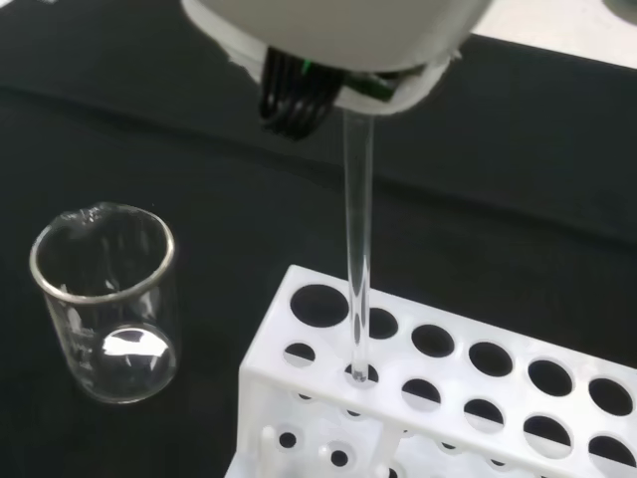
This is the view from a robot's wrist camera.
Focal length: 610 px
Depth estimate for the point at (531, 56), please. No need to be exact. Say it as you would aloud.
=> seven hundred twenty-three millimetres
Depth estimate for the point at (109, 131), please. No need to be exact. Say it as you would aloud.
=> five hundred thirty-three millimetres
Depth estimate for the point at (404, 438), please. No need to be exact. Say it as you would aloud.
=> three hundred fifty-one millimetres
